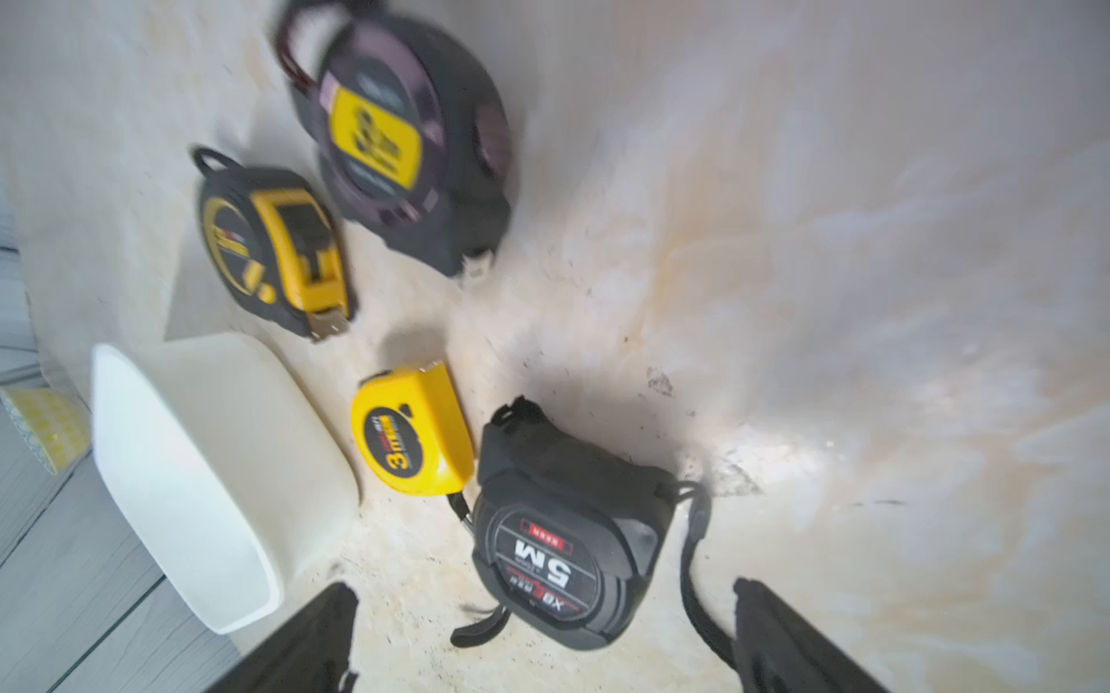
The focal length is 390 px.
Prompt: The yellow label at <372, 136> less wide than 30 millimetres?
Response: yep

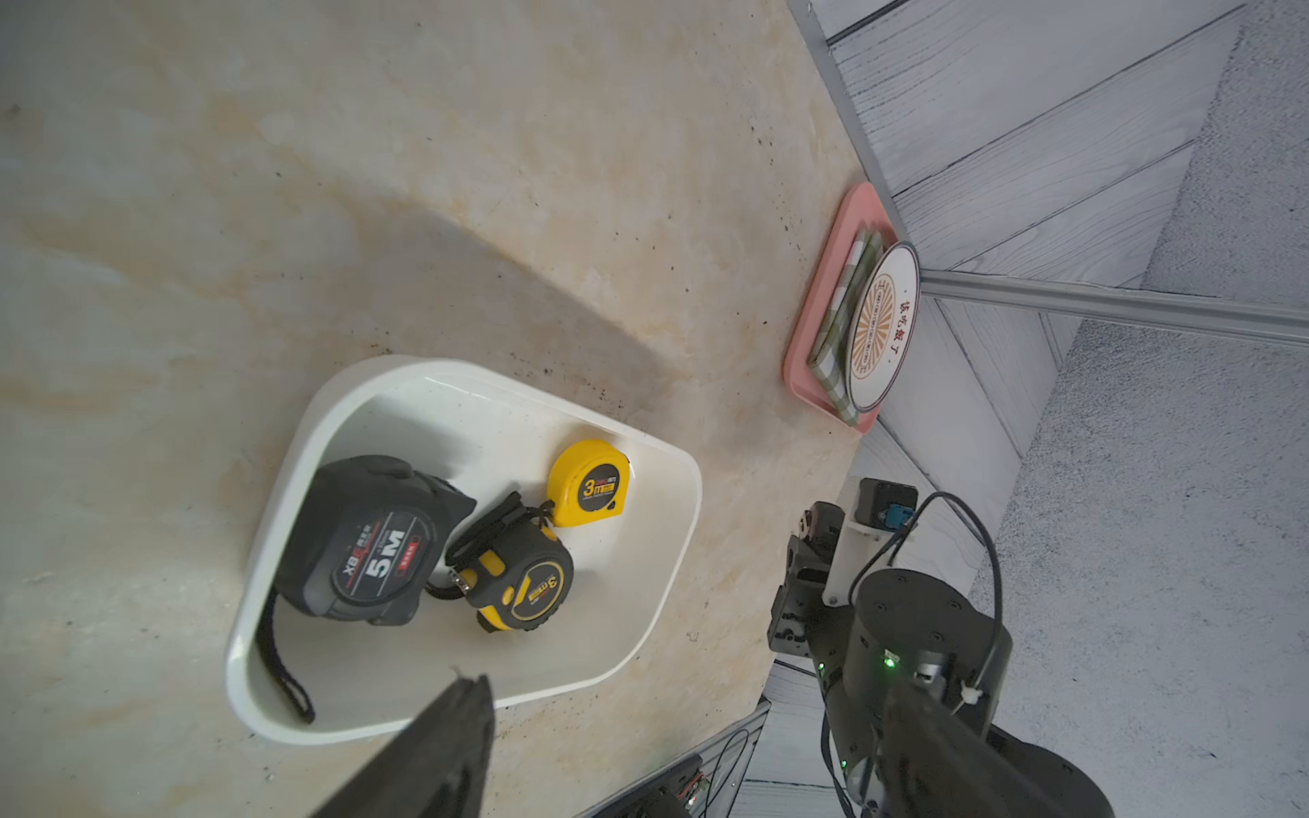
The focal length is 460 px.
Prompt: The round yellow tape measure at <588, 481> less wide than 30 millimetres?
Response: nope

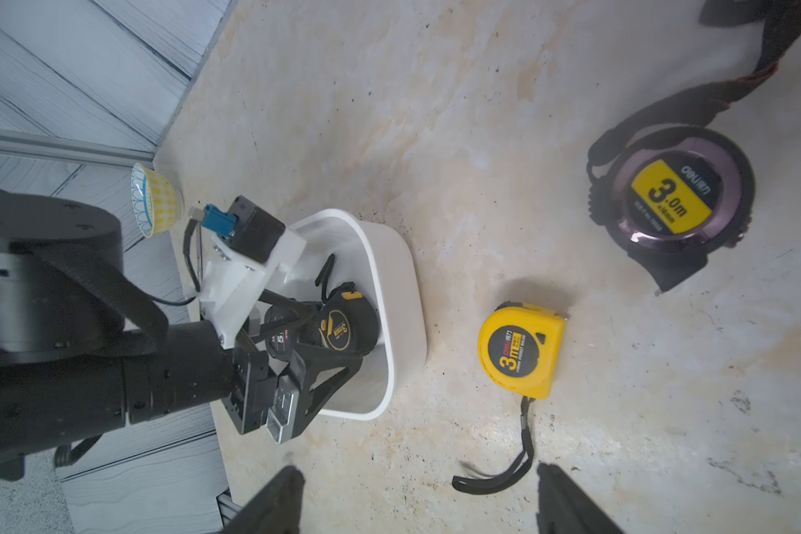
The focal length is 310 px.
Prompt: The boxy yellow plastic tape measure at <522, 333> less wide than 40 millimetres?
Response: nope

